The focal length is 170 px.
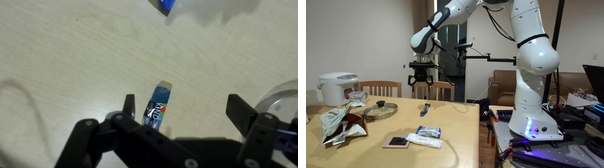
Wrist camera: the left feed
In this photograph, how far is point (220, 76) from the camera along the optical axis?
13.23 inches

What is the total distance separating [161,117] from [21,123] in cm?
27.9

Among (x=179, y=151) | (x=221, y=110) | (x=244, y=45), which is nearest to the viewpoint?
(x=179, y=151)

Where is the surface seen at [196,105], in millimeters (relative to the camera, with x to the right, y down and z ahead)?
(95, 43, 348)

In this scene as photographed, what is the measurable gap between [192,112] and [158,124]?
0.075m

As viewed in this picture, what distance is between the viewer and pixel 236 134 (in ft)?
1.196

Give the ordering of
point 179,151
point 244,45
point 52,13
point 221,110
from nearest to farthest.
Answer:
point 179,151 → point 52,13 → point 244,45 → point 221,110

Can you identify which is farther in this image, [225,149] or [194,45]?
[194,45]

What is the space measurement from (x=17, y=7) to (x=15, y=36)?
4.9 cm

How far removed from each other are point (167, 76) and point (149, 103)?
62mm

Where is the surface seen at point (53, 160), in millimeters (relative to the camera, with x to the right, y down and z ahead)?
(-204, 162, 362)

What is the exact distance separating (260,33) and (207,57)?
4.24 inches

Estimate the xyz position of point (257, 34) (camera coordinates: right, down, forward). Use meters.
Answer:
(0.201, -0.094, 0.321)

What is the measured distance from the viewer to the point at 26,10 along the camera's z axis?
0.982 feet

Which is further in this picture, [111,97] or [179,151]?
[111,97]

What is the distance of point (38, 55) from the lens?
1.034 feet

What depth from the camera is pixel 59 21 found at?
30.5cm

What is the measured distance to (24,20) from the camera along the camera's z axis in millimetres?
302

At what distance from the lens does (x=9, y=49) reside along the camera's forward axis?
12.27 inches

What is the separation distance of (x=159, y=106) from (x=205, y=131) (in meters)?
0.119

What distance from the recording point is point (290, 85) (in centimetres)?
34.3

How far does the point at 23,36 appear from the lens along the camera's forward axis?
0.308 m

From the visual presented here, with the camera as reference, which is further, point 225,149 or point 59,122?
point 59,122
